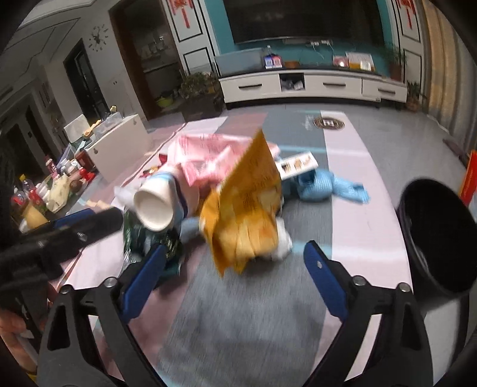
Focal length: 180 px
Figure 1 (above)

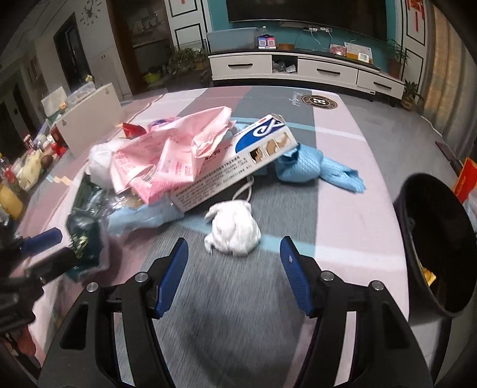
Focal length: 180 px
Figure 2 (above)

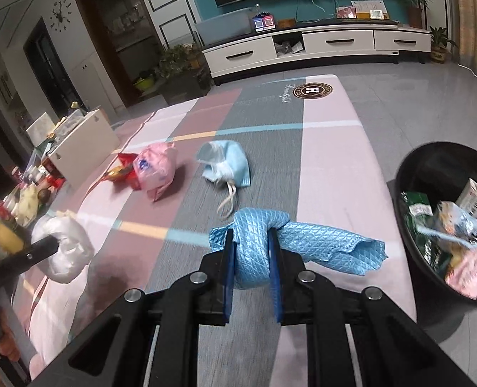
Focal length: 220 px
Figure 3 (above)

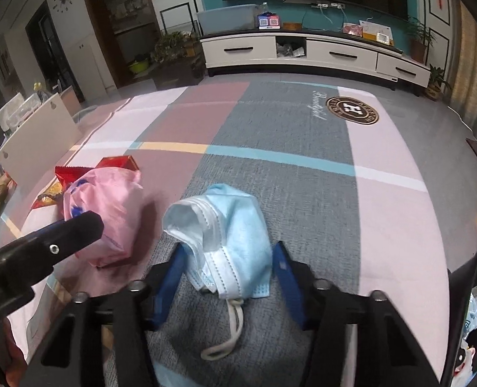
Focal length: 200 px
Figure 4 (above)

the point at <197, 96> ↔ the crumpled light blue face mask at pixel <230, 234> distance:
28.4 cm
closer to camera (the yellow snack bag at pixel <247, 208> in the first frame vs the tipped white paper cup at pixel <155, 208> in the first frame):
the yellow snack bag
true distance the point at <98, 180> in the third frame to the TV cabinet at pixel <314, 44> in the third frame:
172.5 cm
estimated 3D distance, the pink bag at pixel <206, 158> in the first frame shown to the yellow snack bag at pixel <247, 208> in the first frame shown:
9.1 cm
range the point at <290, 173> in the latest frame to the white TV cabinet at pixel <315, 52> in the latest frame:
157.3 cm
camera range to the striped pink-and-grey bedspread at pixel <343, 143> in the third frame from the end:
23.8 cm
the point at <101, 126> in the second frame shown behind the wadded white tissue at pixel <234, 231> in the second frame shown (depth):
21.4 cm
